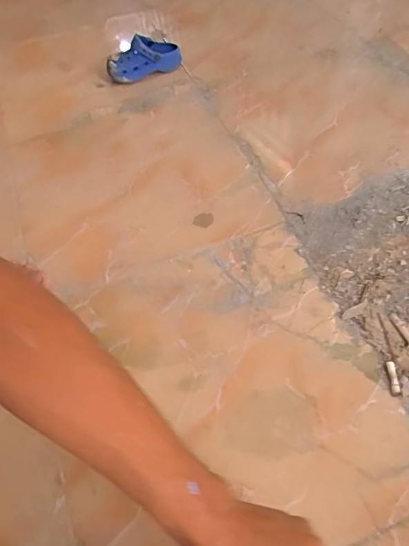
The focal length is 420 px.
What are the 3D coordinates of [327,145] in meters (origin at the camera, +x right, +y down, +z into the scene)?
(0.218, -0.226, 0.749)

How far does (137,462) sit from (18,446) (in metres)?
0.252

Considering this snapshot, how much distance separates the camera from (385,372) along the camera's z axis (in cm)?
50.7

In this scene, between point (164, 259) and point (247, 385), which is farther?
point (164, 259)

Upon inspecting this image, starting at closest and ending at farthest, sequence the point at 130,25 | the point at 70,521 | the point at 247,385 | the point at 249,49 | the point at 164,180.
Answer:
the point at 70,521
the point at 247,385
the point at 164,180
the point at 249,49
the point at 130,25

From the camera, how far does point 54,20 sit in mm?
1128

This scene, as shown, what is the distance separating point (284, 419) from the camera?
1.597ft

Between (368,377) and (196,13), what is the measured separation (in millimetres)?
987

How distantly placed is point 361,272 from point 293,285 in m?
0.097

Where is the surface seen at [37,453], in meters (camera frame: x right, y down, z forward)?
(-0.192, 0.207, 0.486)

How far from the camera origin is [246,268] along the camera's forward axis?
61.7 centimetres

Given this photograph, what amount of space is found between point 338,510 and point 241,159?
559 mm

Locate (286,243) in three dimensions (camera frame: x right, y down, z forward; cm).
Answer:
(12.4, -4.4, 63.6)

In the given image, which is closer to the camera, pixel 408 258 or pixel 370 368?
pixel 370 368

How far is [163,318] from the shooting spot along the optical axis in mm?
578

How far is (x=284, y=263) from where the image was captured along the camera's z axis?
61.3 centimetres

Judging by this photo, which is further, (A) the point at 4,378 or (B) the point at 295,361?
(B) the point at 295,361

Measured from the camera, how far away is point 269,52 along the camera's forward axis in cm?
93.5

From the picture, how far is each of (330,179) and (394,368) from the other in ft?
1.134

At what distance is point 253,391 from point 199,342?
94 mm

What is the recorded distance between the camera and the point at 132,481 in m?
0.316

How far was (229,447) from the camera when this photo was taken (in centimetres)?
47.2

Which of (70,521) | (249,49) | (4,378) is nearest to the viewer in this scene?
(4,378)
